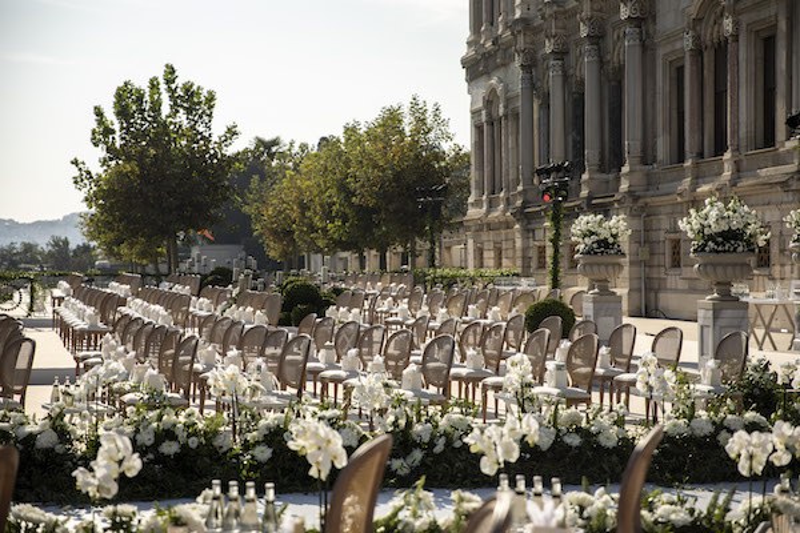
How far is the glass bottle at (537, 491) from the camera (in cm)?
514.8
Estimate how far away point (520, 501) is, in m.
5.160
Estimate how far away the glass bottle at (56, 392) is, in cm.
1187.5
